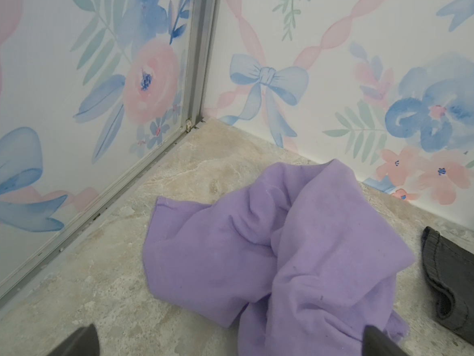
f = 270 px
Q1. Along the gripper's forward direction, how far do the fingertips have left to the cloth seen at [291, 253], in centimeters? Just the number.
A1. 12.1

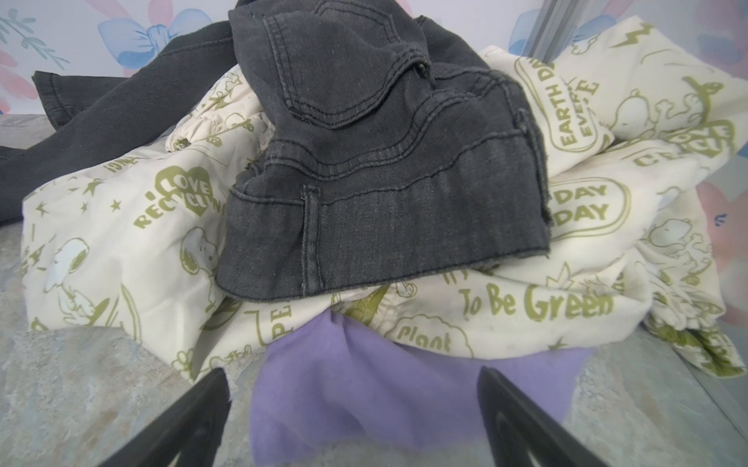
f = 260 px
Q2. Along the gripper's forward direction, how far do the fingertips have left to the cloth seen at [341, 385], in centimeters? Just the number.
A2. 2.3

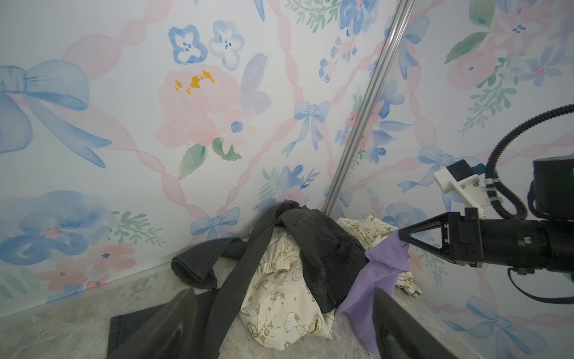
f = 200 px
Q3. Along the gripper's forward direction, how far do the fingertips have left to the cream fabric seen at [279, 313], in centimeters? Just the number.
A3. 18.8

